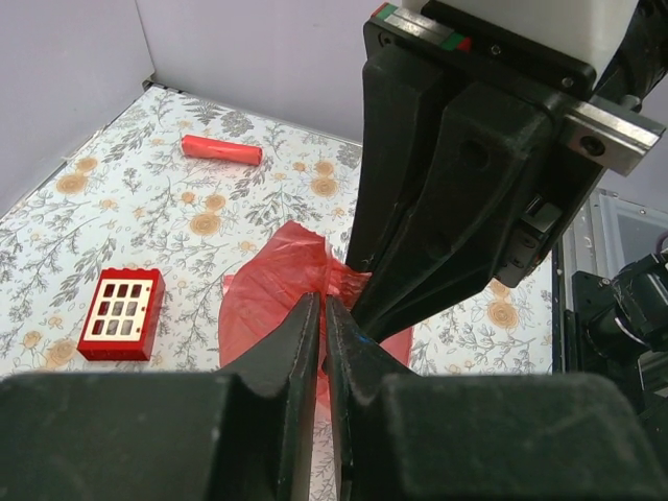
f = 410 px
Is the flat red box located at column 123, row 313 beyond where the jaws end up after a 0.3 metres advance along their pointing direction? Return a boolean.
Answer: false
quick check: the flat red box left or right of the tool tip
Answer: left
